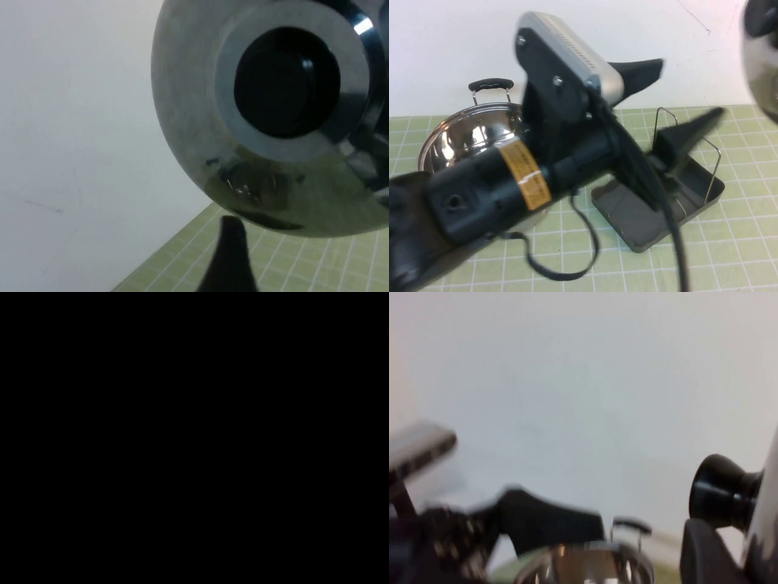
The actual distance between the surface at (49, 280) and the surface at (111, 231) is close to 126 millimeters.
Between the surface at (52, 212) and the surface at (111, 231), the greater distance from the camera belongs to the surface at (111, 231).
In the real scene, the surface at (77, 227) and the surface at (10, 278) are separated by 116 millimeters, point to point.
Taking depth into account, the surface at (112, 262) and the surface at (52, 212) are 169 millimeters apart.
